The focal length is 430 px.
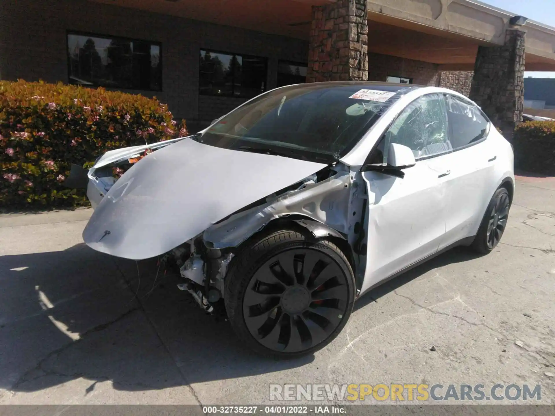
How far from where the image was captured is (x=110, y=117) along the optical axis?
5.61 metres

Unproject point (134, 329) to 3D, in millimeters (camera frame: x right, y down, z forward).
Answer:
(-997, 847, 3031)

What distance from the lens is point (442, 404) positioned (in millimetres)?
2541

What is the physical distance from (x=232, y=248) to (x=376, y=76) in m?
15.7

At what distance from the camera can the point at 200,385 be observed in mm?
2537

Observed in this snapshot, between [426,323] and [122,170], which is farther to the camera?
[122,170]

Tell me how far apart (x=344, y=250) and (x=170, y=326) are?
1.34 metres

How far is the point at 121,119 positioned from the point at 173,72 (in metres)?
6.02

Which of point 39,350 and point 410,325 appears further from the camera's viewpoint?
point 410,325

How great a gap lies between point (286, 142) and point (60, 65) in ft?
27.7

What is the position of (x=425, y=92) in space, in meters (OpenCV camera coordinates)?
(1.26, -0.99, 3.70)

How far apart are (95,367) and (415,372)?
1.99 metres

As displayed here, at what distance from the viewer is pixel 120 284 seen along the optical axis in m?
3.64

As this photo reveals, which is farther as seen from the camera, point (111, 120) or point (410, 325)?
point (111, 120)

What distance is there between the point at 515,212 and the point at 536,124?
609 centimetres

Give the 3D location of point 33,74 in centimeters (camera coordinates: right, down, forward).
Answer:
(-530, -291, 945)

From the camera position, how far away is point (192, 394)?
8.09 ft

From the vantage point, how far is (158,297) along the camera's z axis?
346 centimetres

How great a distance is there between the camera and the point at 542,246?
535 cm

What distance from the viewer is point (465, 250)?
4926 millimetres

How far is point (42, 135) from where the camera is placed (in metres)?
5.20

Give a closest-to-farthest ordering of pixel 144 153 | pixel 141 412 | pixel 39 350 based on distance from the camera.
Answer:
pixel 141 412 → pixel 39 350 → pixel 144 153

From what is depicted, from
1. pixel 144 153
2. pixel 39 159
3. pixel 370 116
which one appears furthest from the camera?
pixel 39 159
